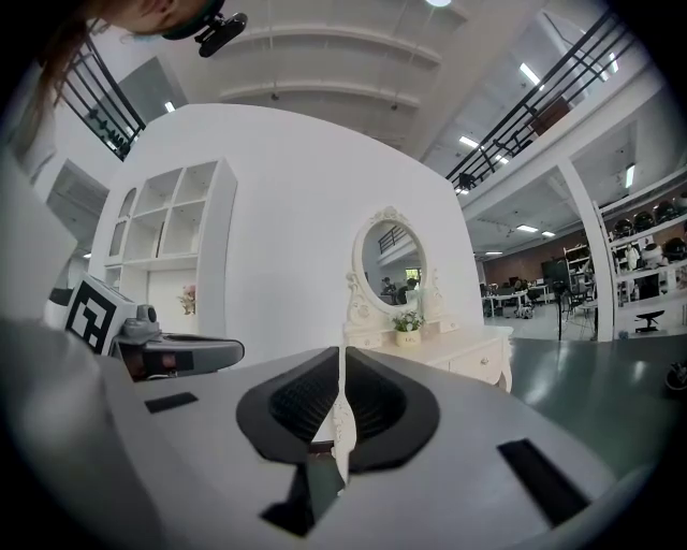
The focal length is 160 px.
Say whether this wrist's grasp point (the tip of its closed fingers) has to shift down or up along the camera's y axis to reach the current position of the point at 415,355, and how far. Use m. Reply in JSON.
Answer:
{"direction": "down", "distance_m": 0.298}

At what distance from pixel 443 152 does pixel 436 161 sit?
1.289 ft

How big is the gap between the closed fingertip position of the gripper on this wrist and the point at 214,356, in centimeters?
13.4

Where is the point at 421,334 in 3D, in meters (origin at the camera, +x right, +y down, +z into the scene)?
(0.400, 0.332, 0.764)

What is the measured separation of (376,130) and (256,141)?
4.39 meters

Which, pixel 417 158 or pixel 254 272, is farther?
pixel 417 158

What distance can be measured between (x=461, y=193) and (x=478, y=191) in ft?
2.30

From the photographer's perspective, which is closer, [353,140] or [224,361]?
[224,361]

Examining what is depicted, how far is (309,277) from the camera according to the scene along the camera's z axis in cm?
92.9

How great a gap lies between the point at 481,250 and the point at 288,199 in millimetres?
6646

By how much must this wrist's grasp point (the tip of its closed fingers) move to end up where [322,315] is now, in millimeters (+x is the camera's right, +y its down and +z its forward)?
(-116, 200, 792)

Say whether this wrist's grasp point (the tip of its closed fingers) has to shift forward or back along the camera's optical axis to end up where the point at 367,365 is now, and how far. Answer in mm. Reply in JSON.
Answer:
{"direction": "back", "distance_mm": 20}

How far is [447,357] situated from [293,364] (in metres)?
0.69

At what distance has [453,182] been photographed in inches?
125.93

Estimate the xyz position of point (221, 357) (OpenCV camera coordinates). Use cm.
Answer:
(-13.0, 9.2, 13.6)

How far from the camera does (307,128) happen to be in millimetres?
1171

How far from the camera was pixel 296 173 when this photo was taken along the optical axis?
1.04 metres

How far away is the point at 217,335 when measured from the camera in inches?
27.57

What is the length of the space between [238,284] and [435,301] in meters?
1.17

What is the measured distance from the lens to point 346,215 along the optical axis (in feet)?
3.41

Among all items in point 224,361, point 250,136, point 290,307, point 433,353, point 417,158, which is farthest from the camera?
point 417,158

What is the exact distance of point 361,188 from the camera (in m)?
1.10

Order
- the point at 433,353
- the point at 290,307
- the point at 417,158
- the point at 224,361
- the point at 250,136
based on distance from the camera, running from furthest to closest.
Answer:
the point at 417,158, the point at 250,136, the point at 290,307, the point at 433,353, the point at 224,361

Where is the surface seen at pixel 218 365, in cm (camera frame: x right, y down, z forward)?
(-13.3, 10.1, 13.2)

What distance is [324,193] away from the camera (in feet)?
3.44

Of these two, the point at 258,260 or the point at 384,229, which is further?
the point at 384,229

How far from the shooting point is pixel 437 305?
0.91 metres
